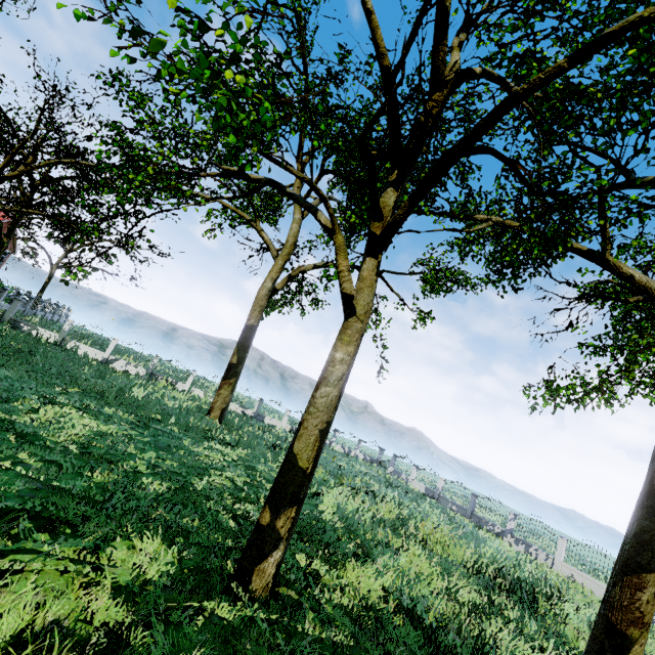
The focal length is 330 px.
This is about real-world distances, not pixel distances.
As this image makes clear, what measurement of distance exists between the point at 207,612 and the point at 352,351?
5.32 metres

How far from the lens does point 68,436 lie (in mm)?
9445

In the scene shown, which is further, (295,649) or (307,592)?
(307,592)

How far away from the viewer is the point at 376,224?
29.5 ft

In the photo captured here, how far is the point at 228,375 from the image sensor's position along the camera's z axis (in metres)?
21.1

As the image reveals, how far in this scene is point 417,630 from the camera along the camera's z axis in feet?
22.5

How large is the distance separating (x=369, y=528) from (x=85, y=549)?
950 centimetres

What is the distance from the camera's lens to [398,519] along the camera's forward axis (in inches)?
603

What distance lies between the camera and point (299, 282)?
1152 inches

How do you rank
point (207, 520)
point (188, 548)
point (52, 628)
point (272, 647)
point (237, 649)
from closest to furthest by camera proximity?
point (52, 628), point (237, 649), point (272, 647), point (188, 548), point (207, 520)

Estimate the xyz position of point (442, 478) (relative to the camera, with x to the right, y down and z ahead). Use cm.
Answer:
(1013, 1328, 2881)

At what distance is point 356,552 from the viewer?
32.9ft

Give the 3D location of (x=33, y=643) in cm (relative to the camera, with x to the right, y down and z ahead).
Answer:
(-310, 333, 346)

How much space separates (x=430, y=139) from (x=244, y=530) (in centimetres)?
1376

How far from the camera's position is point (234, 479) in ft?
39.4

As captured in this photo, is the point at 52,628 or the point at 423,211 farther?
the point at 423,211

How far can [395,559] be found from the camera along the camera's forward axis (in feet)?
33.0

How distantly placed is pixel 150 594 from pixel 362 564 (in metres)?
5.76

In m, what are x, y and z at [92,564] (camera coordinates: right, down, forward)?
(-3.65, 3.68, 5.09)

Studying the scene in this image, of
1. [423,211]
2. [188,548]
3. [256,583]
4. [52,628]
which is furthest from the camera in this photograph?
[423,211]

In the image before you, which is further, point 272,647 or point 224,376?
point 224,376

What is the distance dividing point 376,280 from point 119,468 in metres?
8.51

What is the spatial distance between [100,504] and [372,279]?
7.72 metres
